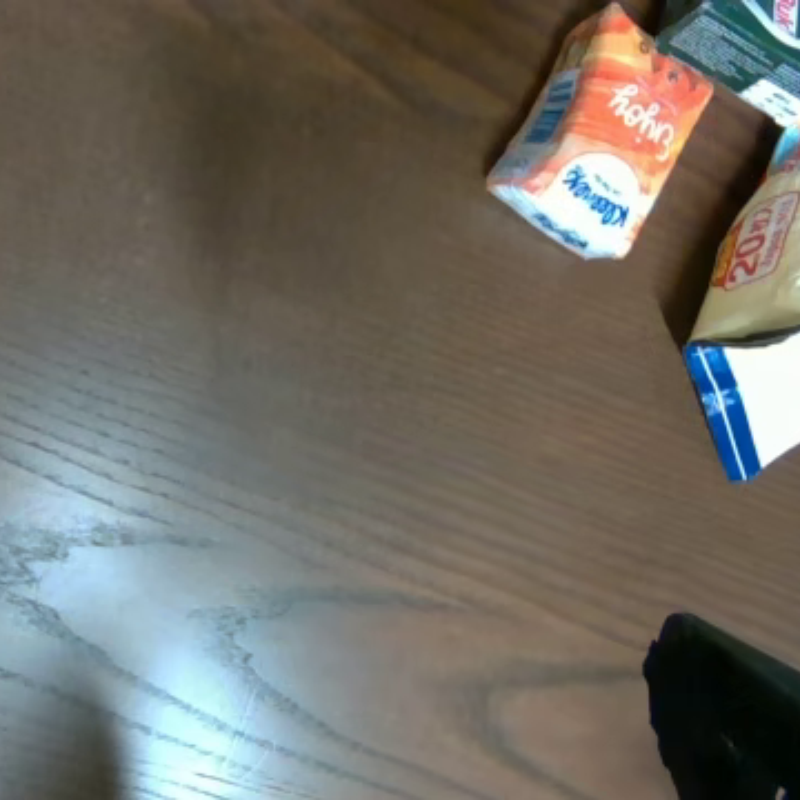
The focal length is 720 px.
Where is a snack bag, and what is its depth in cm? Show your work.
Location: (581, 174)
Edge pixels: (541, 97), (670, 171)
Size in the image = sqrt((670 - 541)^2 + (171 - 97)^2) = 149 px
Real size ≈ 5.3 cm
Depth = focal length * real size / size in the image = 720 * 5.3 / 149 = 25.6 cm
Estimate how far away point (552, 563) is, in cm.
30.7
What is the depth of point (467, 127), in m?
0.274
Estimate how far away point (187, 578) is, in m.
0.284
